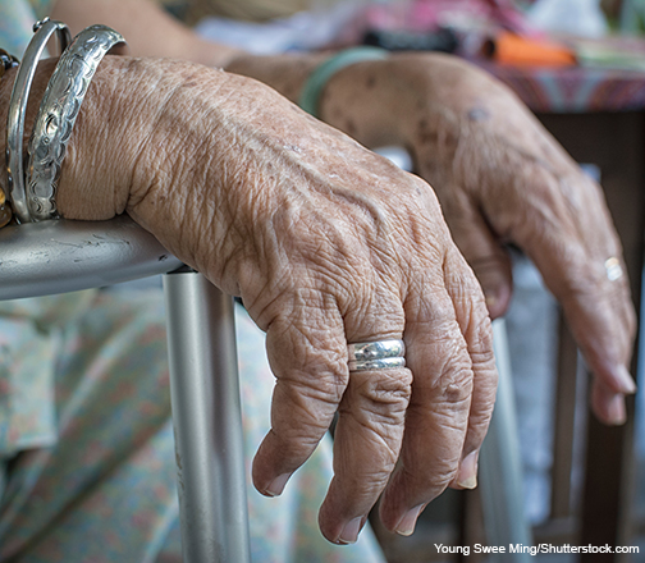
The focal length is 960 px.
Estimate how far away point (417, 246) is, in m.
0.34
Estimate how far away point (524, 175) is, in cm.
45.6
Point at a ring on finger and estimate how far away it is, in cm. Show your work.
Position in the image: (376, 355)
Edges: (348, 357), (405, 353)
Size in pixels = √((405 - 348)² + (357 - 353)²) = 57 px
Actual size ≈ 1.9 cm
Distance from the camera = focal length × actual size / size in pixels = 960 × 1.9 / 57 = 32.0 cm
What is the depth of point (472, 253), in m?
0.46
